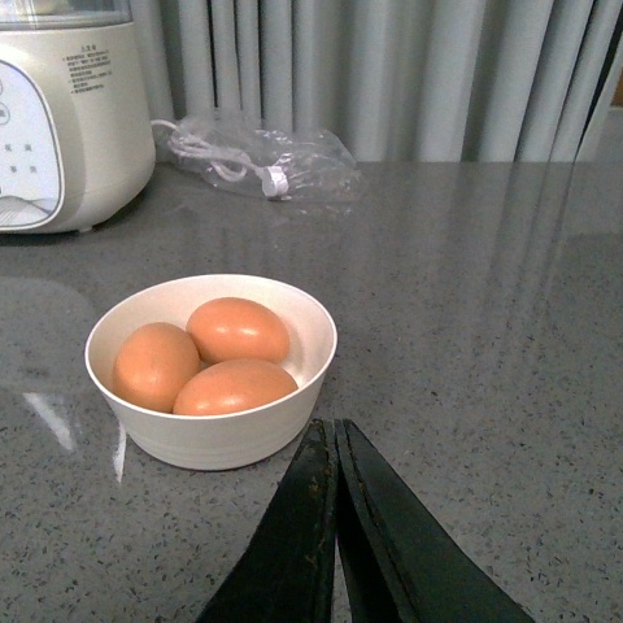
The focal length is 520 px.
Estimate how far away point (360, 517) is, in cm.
7.2
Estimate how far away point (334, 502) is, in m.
0.077
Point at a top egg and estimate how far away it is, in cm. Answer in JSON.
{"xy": [231, 327], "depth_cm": 26.4}
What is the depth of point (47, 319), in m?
0.346
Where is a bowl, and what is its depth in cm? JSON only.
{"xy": [234, 440], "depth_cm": 21.0}
